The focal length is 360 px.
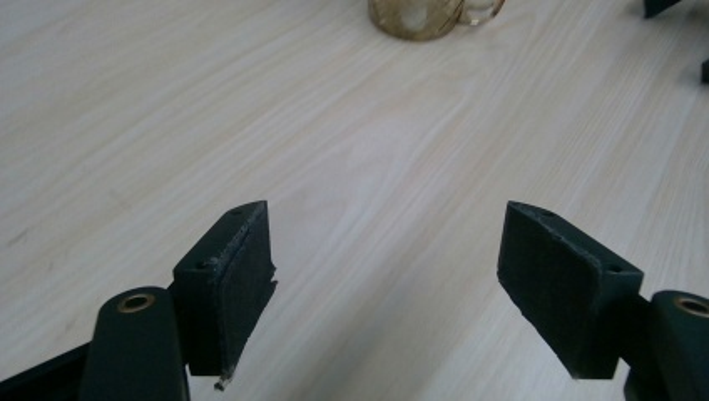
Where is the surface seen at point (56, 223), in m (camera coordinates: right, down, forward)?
(-0.152, 0.011, 0.184)

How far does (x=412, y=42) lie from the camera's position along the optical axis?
0.270 meters

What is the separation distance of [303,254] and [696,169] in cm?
23.8

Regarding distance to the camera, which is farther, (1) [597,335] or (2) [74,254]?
(2) [74,254]

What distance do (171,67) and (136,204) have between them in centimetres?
10.9

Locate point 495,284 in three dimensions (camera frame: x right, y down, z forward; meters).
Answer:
(0.068, 0.041, 0.175)

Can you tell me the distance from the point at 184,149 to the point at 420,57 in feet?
0.562

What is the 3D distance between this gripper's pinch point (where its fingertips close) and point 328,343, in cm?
7.4

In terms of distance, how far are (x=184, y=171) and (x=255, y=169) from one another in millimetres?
39

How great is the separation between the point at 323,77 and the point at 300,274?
0.139 m

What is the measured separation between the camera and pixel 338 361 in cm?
15.5

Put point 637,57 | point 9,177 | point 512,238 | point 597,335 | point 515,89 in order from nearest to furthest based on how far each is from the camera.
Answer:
1. point 597,335
2. point 512,238
3. point 9,177
4. point 515,89
5. point 637,57

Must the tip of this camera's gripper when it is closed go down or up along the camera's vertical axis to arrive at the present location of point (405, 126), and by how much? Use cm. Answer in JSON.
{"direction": "up", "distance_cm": 5.4}

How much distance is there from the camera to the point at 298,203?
7.66 inches

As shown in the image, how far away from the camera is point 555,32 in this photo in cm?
28.6

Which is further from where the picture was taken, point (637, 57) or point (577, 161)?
point (637, 57)

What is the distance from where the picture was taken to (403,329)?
163 mm

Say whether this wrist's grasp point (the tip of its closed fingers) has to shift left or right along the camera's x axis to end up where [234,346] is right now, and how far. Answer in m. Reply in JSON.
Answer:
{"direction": "left", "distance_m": 0.034}

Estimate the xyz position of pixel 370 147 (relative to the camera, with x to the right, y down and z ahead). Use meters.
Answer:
(0.009, -0.031, 0.216)

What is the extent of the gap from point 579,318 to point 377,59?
8.89 inches

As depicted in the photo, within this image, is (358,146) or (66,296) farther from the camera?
(358,146)

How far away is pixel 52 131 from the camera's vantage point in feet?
0.703

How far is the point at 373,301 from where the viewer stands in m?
0.169

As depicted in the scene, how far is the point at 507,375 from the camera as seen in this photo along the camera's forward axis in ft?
0.506

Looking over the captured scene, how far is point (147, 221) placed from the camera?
0.609 ft

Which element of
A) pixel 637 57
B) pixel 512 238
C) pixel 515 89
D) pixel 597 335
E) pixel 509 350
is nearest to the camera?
pixel 597 335

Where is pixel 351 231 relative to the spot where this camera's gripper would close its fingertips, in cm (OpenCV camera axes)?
(-1.1, 0.8, 7.4)
